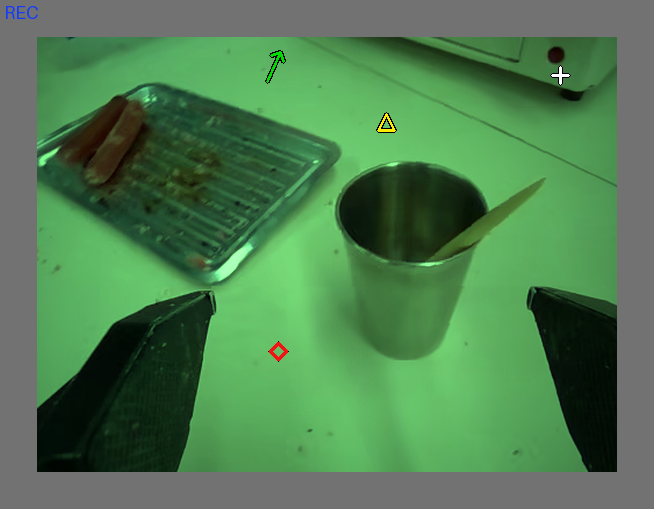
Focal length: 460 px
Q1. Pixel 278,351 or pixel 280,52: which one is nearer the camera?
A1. Pixel 278,351

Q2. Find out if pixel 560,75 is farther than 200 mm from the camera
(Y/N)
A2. Y

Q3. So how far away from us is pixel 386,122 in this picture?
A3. Roughly 374 mm

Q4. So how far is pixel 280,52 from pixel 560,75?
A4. Roughly 270 mm

